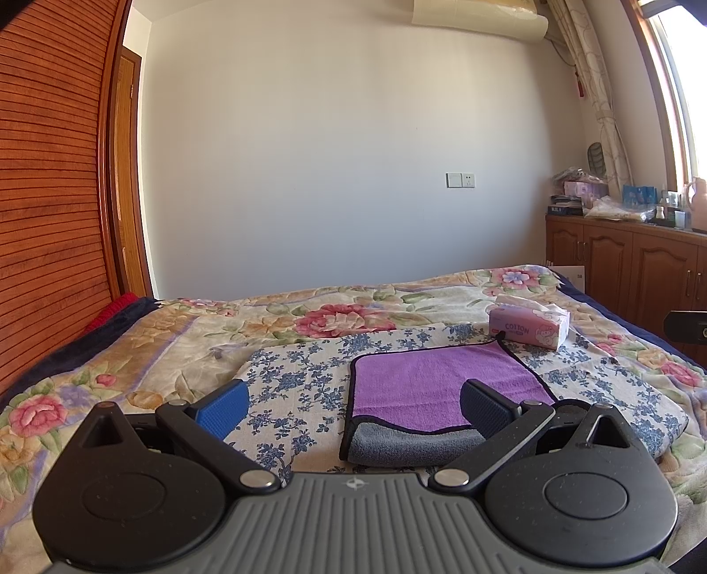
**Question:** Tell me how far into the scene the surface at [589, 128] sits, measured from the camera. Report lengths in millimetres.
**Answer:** approximately 1585 mm

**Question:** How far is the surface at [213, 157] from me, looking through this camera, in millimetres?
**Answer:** approximately 1696 mm

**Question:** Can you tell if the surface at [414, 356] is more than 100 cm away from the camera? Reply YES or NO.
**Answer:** NO

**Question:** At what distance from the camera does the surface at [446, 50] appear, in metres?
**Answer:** approximately 1.546 m

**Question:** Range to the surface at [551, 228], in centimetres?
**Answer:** approximately 180.2 cm

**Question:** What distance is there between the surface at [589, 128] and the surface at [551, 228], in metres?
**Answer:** approximately 0.835 m

